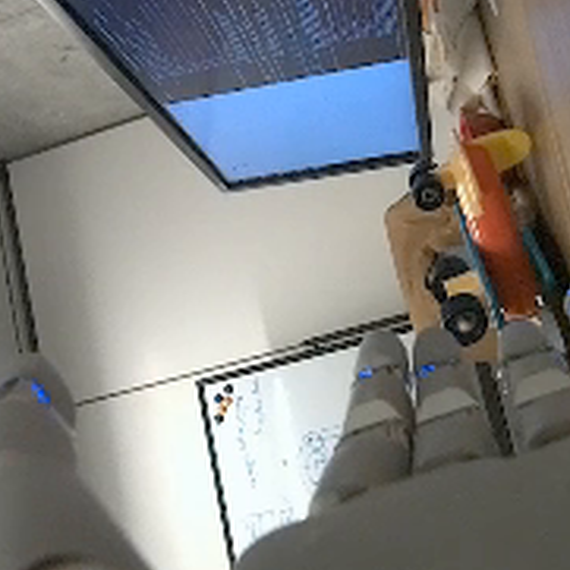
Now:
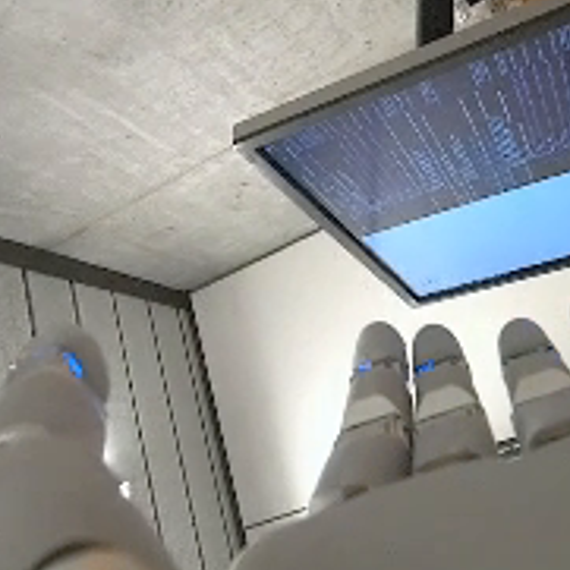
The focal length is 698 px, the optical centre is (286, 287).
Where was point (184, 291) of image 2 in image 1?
[0, 160]
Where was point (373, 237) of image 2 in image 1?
[177, 107]
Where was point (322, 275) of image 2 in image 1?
[149, 160]
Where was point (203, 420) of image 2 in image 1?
[11, 299]
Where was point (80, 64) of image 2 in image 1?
out of view
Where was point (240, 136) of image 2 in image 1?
out of view
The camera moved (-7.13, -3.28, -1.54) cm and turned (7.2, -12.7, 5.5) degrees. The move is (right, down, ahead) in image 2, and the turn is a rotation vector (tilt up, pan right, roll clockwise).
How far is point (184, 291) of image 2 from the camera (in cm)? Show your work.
Same point in image 1: (0, 160)
Lens distortion: small, but non-square pixels can throw off triangulation
Depth by eye ≈ 273.0 cm
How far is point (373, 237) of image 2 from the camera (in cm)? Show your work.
Same point in image 1: (177, 107)
Lens distortion: small, but non-square pixels can throw off triangulation
Depth by eye ≈ 96.5 cm
